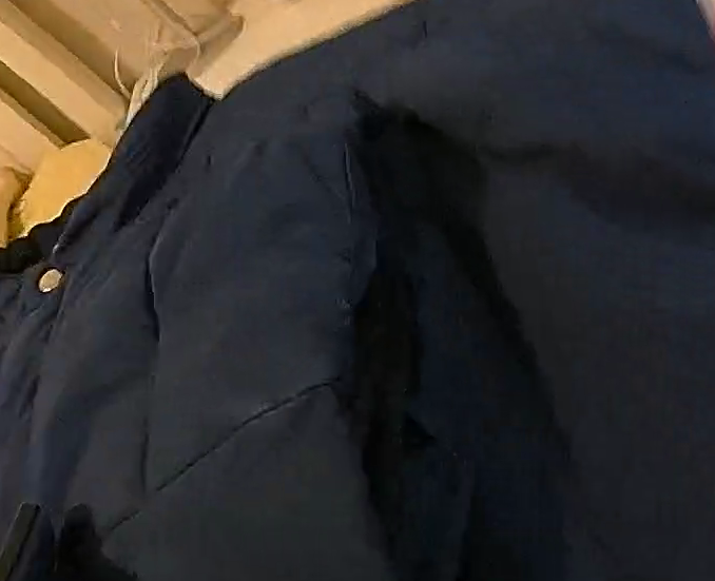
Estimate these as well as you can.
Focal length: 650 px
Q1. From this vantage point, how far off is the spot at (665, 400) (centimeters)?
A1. About 9.9 centimeters

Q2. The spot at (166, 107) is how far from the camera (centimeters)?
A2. About 29.7 centimeters

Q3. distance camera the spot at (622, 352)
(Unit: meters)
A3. About 0.108 meters

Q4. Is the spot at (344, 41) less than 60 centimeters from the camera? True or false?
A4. True

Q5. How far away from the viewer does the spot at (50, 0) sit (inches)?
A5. About 34.2 inches

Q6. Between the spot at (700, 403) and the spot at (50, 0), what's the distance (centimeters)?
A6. About 104.4 centimeters

